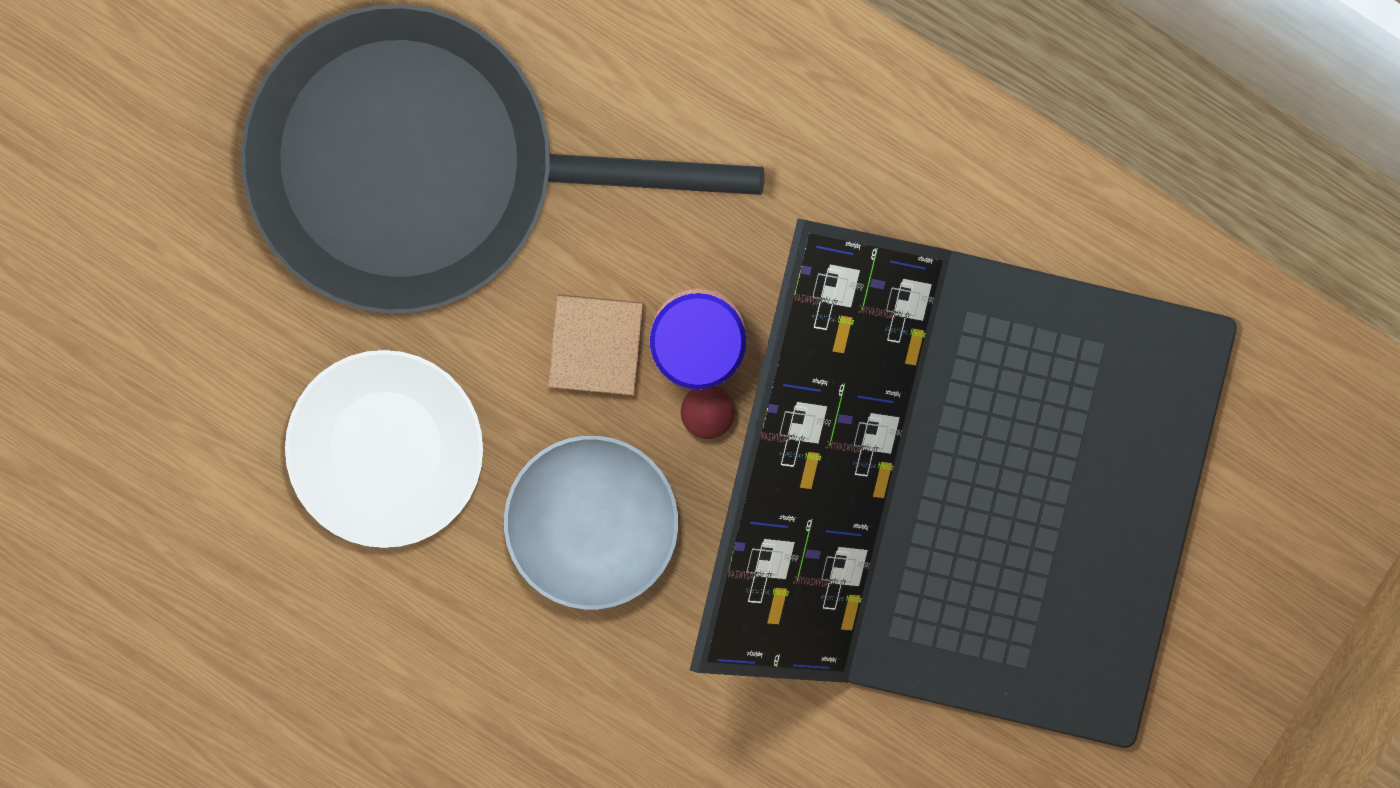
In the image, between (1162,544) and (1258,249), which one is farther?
(1258,249)

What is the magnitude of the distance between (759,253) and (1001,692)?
39.5 centimetres

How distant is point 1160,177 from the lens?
15.771 ft

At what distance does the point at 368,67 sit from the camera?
12.963 ft

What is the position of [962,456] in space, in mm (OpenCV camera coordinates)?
(206, 49, 3960)

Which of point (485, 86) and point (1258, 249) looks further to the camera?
point (1258, 249)

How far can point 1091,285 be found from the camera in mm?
3952

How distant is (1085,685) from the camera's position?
13.025 feet

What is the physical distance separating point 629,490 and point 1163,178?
101.4 cm

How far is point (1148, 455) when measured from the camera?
395.9 centimetres

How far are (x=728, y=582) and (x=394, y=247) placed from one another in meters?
0.401

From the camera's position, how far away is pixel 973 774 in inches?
156.95

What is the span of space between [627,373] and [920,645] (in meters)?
0.316

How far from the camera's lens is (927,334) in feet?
12.958

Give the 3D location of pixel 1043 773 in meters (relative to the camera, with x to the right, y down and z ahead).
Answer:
(0.272, 0.300, 3.986)

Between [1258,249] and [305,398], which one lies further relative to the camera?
[1258,249]

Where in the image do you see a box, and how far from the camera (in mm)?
(595, 344), 3936 mm

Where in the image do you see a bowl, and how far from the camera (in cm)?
(591, 522), 397.1 cm

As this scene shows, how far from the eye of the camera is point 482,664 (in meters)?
3.982
